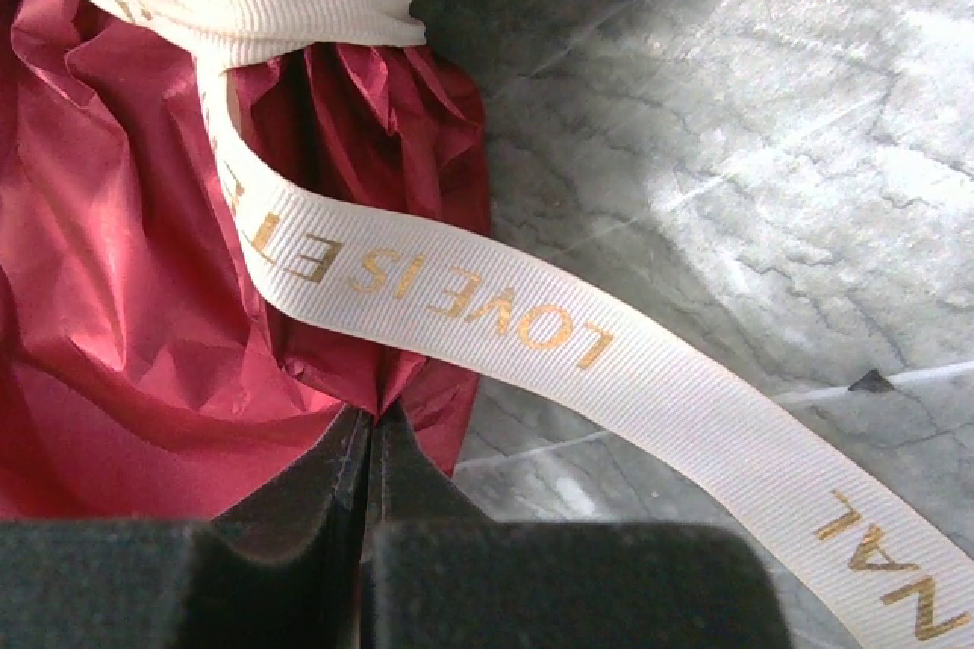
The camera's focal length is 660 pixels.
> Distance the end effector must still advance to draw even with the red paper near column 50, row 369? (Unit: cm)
1.2 centimeters
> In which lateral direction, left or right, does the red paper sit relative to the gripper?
Left
